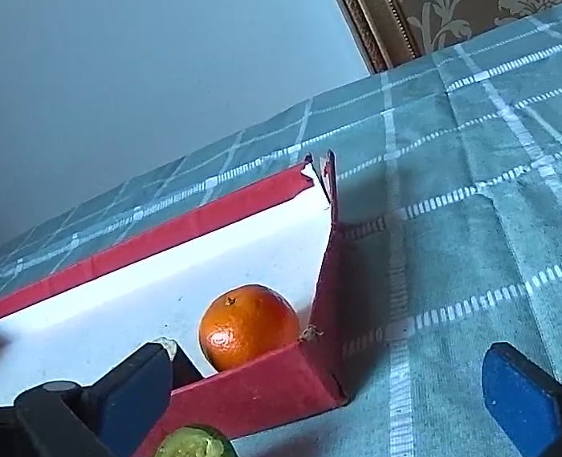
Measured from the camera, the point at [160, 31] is 90.6 cm away.
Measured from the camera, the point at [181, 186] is 63.0 cm away.
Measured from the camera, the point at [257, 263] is 36.1 cm away.
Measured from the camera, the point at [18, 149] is 95.5 cm away.
